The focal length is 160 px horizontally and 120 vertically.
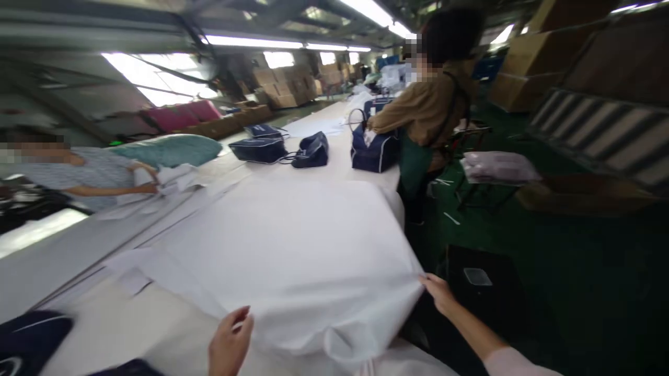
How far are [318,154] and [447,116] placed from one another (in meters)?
0.738

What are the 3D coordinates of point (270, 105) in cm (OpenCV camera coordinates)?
(-253.1, -420.4, 634.3)

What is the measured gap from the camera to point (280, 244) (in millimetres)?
698

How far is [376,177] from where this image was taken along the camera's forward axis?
93.1 cm

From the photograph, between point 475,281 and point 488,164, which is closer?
point 475,281

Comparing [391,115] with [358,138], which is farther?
[358,138]

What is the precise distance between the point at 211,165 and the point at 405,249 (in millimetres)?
1774

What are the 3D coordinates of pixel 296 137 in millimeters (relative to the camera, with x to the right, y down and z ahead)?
(-444, -732, 1829)

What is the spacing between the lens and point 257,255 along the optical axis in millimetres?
693

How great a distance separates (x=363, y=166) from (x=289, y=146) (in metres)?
1.063

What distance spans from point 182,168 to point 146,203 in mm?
377

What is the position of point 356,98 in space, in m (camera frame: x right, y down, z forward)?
(0.241, -1.335, 1.872)

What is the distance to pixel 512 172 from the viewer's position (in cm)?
104.8

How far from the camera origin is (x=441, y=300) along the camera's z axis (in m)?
0.388

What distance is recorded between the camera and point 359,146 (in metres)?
0.933

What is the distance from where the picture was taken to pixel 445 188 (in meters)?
1.784

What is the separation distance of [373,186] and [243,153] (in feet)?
3.894

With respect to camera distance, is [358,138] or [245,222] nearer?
[245,222]

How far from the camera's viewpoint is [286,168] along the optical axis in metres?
1.287

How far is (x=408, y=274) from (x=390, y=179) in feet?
1.970

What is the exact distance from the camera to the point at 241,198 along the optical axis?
3.270 feet
